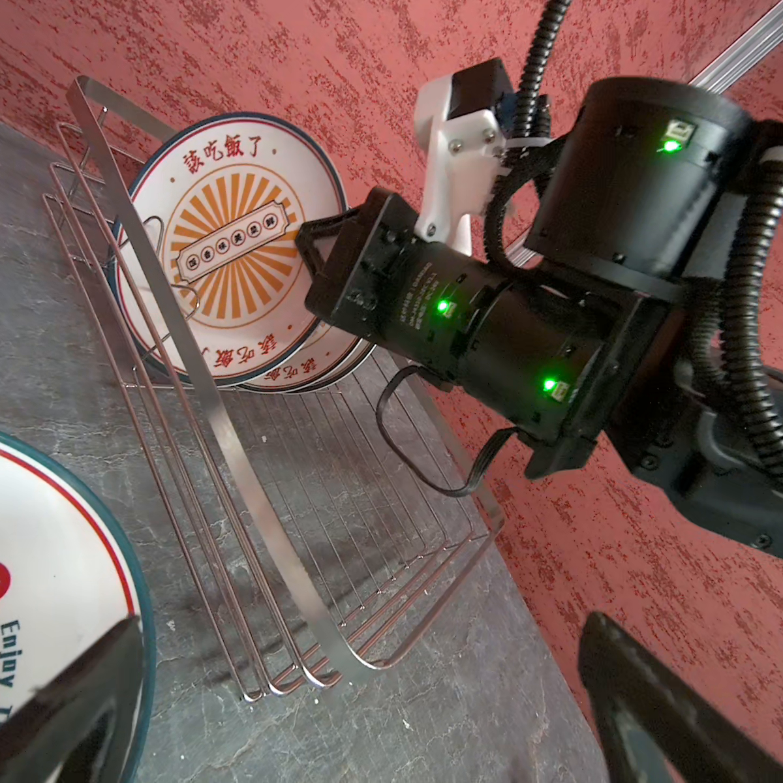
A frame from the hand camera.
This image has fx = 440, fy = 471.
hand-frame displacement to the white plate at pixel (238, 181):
left by 8.5cm; up by 7.1cm; forward by 28.9cm
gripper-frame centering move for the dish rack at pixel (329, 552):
left by 2.5cm; down by 21.2cm
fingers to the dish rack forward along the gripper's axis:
23.0cm
